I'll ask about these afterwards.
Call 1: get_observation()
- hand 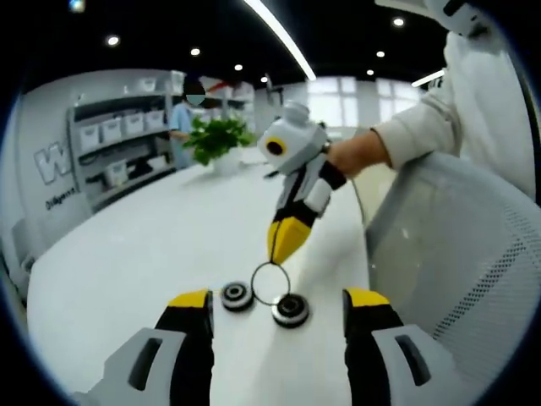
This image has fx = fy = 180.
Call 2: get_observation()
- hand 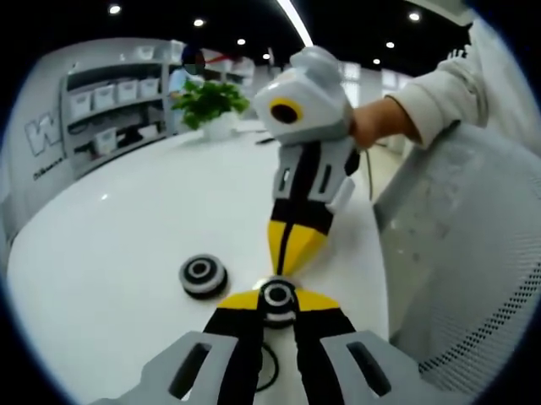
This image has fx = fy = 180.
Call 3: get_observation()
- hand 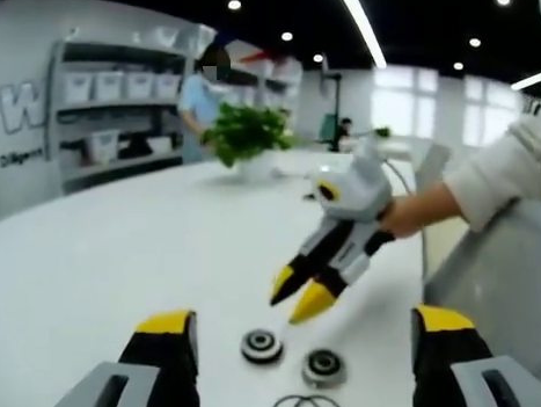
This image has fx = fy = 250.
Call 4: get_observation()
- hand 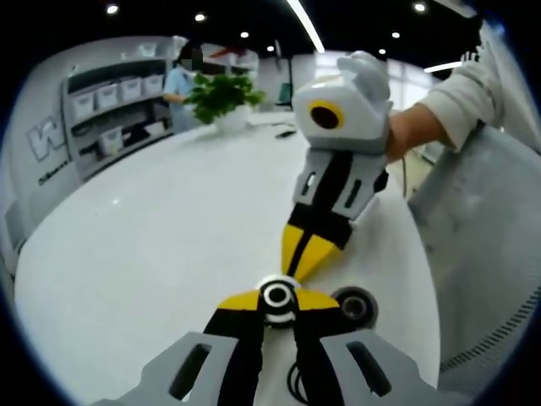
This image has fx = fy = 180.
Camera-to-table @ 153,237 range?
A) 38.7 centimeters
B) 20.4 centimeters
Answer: B
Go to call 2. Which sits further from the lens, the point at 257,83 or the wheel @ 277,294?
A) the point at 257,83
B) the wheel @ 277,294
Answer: A
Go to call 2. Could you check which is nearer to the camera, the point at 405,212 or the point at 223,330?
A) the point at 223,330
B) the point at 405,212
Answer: A
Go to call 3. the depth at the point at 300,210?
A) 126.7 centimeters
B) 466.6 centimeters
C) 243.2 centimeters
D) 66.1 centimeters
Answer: D
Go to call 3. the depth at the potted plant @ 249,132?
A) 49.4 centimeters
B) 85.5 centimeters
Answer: B
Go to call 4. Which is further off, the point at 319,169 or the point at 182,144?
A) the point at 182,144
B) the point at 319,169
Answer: A
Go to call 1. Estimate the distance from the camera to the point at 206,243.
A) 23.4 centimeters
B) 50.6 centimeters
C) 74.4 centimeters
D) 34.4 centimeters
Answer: D
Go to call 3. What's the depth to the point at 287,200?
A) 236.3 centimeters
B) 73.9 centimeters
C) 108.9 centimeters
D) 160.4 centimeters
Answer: B
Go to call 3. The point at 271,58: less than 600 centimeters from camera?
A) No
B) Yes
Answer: B
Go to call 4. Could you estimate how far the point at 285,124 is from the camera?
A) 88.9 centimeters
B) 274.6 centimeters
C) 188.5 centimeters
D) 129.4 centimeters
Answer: A
